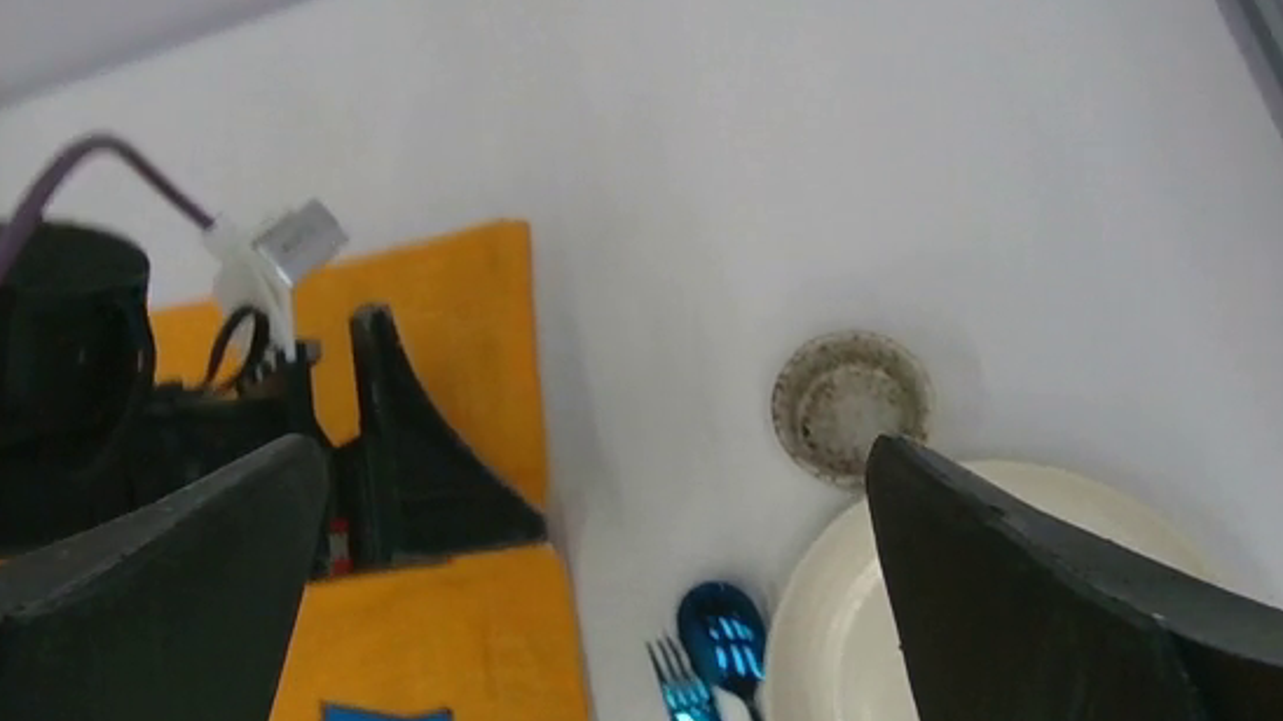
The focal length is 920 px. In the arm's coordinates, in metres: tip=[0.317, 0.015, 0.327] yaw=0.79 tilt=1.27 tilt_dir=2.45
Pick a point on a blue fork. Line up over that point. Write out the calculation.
Blue fork: at (696, 719)
Where the gripper would land: (789, 608)
Offset right in the picture ≈ -0.047 m
Offset up in the picture ≈ -0.048 m
Picture right, in the arm's axes = (cos(yaw), sin(yaw)) = (cos(0.79), sin(0.79)) = (0.704, 0.710)
Picture up, in the arm's axes = (-sin(yaw), cos(yaw)) = (-0.710, 0.704)
Move = offset right × picture right + offset up × picture up = -0.047 × (0.704, 0.710) + (-0.048) × (-0.710, 0.704) = (0.001, -0.067) m
New position = tip + move = (0.317, 0.015) + (0.001, -0.067) = (0.318, -0.052) m
Length of the move = √(0.001² + (-0.067)²) = 0.067 m
Lined up before the move (within 0.02 m)? 0.067 ≥ 0.02, so no
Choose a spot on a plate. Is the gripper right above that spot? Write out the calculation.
Plate: at (841, 715)
Where the gripper would land: (789, 608)
Offset right in the picture ≈ 0.020 m
Offset up in the picture ≈ -0.045 m
Picture right, in the arm's axes = (cos(yaw), sin(yaw)) = (cos(0.79), sin(0.79)) = (0.704, 0.710)
Picture up, in the arm's axes = (-sin(yaw), cos(yaw)) = (-0.710, 0.704)
Move = offset right × picture right + offset up × picture up = 0.020 × (0.704, 0.710) + (-0.045) × (-0.710, 0.704) = (0.046, -0.017) m
New position = tip + move = (0.317, 0.015) + (0.046, -0.017) = (0.363, -0.002) m
Length of the move = √(0.046² + (-0.017)²) = 0.049 m
Lined up (within 0.02 m)? 0.049 ≥ 0.02, so no
